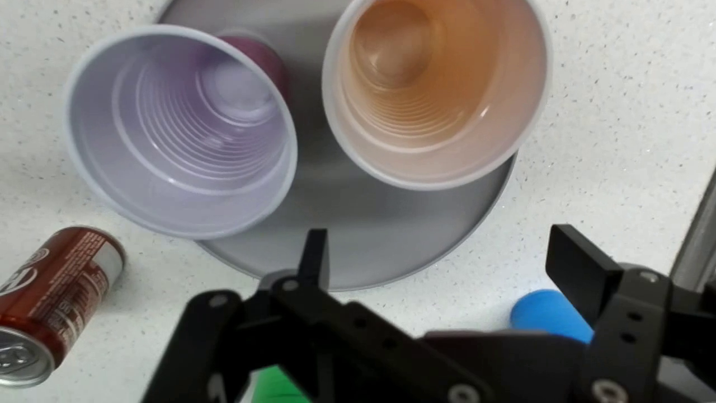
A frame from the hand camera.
### How wide is the purple cup located at [180, 127], for grasping purposes?
approximately 9.2 centimeters

### What's the z-distance of the purple cup located at [180, 127] from the camera?
approximately 23.8 centimeters

### What's the camera's distance to the grey plate located at [396, 227]?
approximately 33.6 centimeters

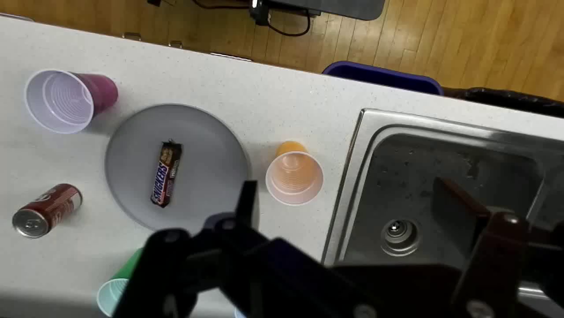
### How wide is the drain located at [400, 233], for grasping purposes?
approximately 8.1 centimeters

### What's the z-distance of the drain located at [400, 233] from the camera?
approximately 68.9 centimeters

### What's the camera's distance to the round grey plate located at [212, 175]?
approximately 61.4 centimeters

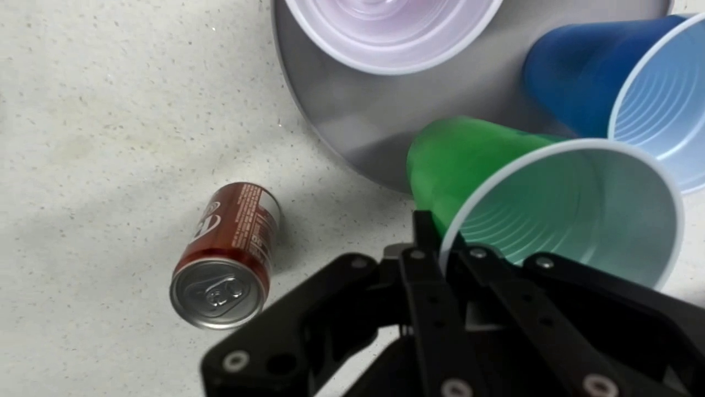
### How wide is the red soda can located at [218, 293], for grasping purposes?
approximately 5.2 centimeters

### What's the z-distance of the green cup located at [535, 193] from the camera?
approximately 20.8 centimeters

### What's the camera's distance to the red soda can located at [218, 293]?
approximately 23.4 centimeters

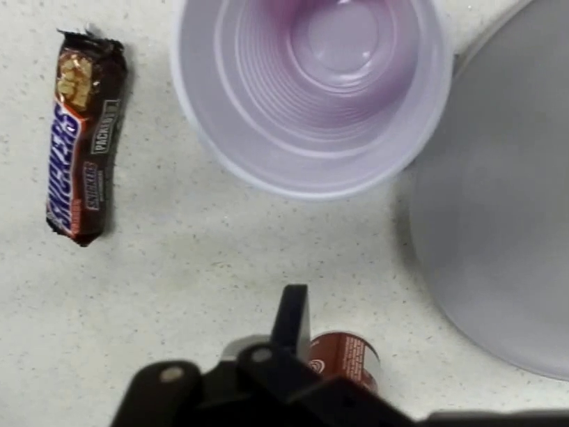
### What's the z-distance of the brown-wrapped bar located at [92, 72] from the camera?
approximately 26.8 centimeters

